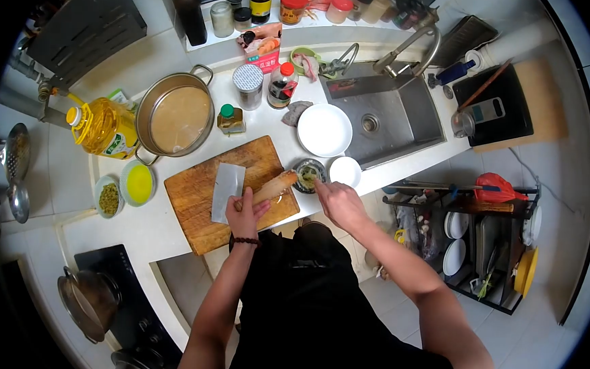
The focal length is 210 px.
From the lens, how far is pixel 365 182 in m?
0.74

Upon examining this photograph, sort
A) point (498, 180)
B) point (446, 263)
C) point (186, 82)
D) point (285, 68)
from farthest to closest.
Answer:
1. point (446, 263)
2. point (498, 180)
3. point (186, 82)
4. point (285, 68)

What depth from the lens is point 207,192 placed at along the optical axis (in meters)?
0.63

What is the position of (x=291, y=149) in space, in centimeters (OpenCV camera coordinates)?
(-1.3, -11.5, 68.4)

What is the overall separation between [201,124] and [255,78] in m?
0.27

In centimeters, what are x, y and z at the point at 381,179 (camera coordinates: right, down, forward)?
(32.7, -1.6, 74.4)

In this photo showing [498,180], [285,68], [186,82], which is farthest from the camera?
[498,180]

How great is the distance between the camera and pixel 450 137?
2.672 ft

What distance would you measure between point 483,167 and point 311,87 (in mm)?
1141

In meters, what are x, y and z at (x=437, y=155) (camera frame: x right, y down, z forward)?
(0.656, -0.130, 0.791)

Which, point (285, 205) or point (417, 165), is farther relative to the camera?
point (417, 165)

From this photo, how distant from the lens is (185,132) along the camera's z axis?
0.64m

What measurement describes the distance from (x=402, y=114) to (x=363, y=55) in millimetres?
444

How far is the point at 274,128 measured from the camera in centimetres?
67.8

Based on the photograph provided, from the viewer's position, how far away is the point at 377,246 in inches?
15.62

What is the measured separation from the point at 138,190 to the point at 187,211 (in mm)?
201

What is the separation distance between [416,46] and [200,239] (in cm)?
124.8

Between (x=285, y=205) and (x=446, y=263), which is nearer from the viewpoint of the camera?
(x=285, y=205)

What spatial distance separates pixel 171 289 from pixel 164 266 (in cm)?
10.9

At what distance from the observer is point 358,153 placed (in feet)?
3.23

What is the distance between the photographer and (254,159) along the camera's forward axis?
0.65m

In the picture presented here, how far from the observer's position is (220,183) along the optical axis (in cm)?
62.5

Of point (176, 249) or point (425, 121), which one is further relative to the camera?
point (425, 121)
